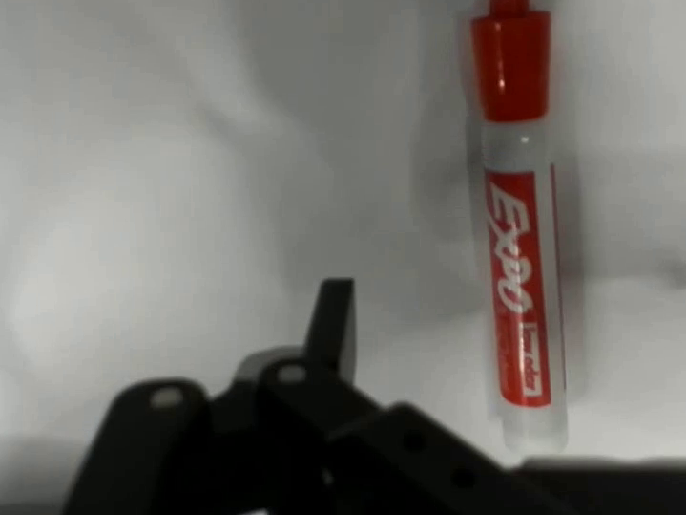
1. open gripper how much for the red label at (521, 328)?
13 mm.
